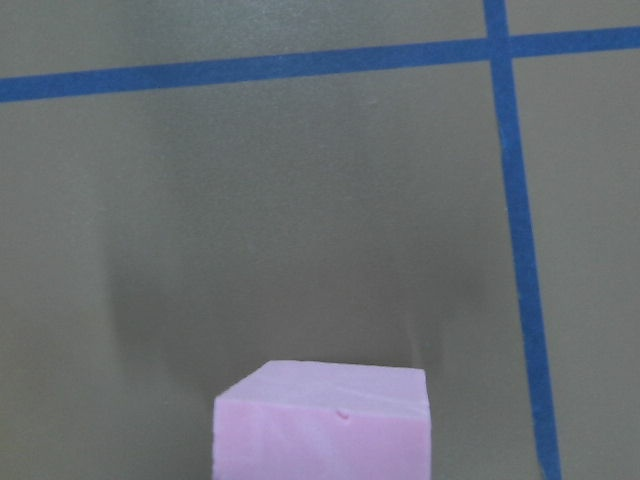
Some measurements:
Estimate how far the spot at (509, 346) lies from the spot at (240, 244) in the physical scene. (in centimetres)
12.4 centimeters
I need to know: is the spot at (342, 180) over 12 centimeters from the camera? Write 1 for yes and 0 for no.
1
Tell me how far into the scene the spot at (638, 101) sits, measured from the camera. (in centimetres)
20.4 centimeters
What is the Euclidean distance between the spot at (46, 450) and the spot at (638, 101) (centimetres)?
29.5 centimeters
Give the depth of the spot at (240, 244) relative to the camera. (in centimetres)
19.4 centimeters
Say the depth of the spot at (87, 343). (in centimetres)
19.0 centimeters
